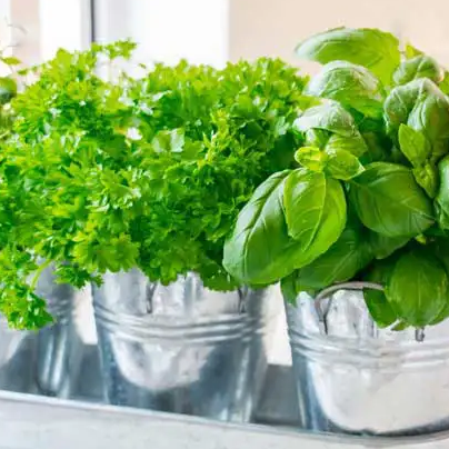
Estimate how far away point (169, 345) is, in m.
0.819
